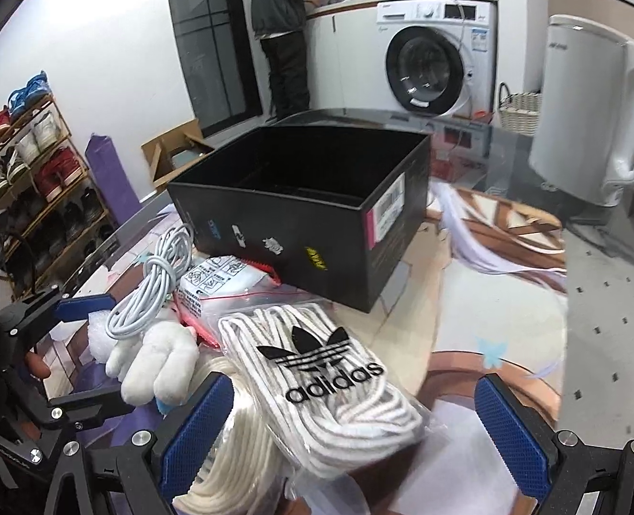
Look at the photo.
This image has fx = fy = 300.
distance from camera to the open black box at (302,212)? Answer in a sentence.
Answer: Its depth is about 0.148 m.
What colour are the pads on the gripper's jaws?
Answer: Blue
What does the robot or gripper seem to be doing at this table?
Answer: Packing small items into a box
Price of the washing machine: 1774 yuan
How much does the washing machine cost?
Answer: 1774 yuan
Which of point (447,284) and point (174,214) is at the greater distance from the camera? Answer in a sentence.
Answer: The farther one is point (174,214).
Is point (240,295) more than 0.1 m from where the picture was taken? Reply YES or NO.
Answer: YES
Tell me how far into the scene point (193,151) sits, measured from the camera. Tell me briefly.
Answer: Depth: 1.233 m.
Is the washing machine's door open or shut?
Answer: Shut
